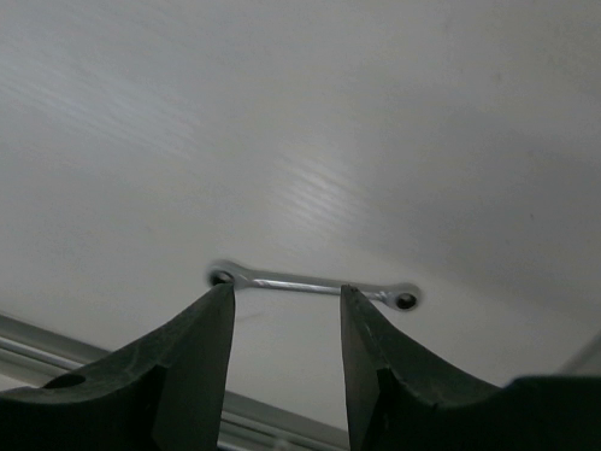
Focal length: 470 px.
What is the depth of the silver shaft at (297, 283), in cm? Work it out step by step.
Physical size ≈ 13.9 cm
Opposite edges: (207, 272), (421, 299)
Size in pixels = √((421 − 207)² + (299 − 272)²) = 216 px
Depth = focal length × physical size ÷ size in pixels = 470 × 13.9 ÷ 216 = 30.2 cm
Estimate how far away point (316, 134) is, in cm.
25.1
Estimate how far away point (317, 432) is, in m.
0.396
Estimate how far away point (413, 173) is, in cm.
25.9
